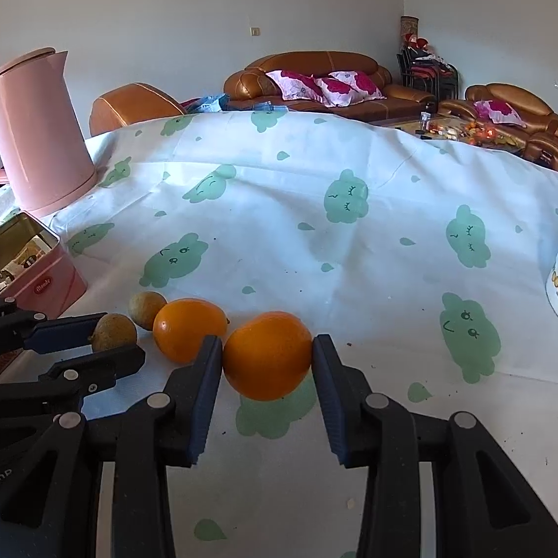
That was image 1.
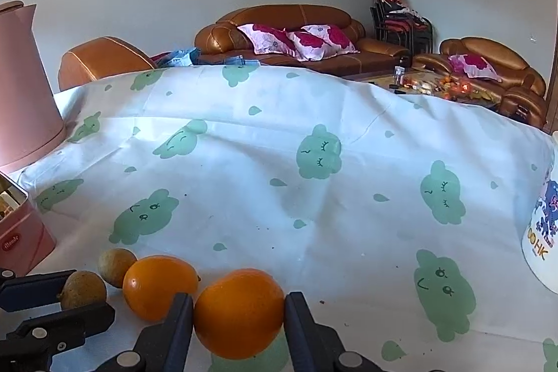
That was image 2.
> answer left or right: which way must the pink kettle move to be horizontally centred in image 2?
right
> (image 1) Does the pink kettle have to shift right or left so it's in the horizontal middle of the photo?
right
